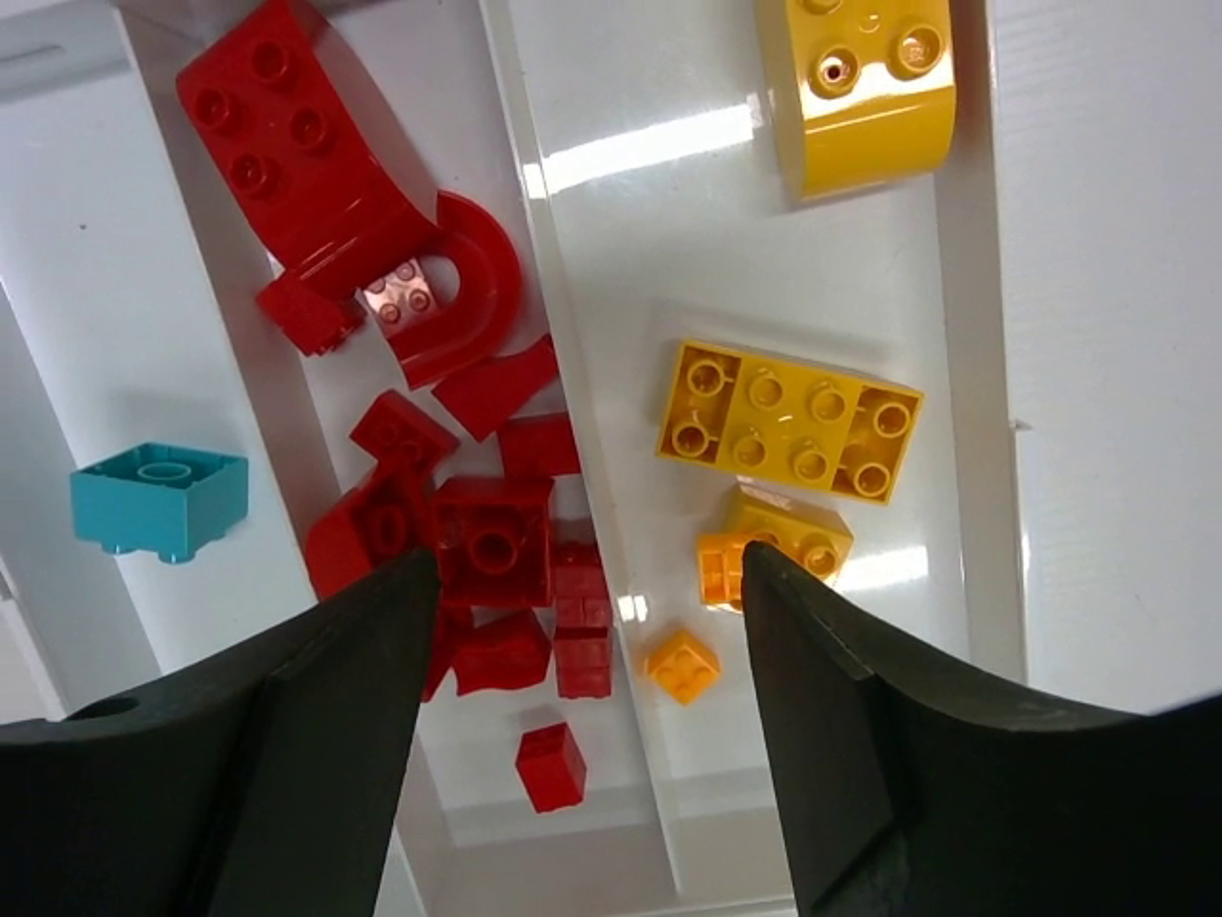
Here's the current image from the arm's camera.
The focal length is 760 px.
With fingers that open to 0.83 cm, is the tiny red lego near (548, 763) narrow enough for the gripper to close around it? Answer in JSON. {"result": false}
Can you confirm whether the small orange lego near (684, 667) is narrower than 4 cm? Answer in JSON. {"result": true}
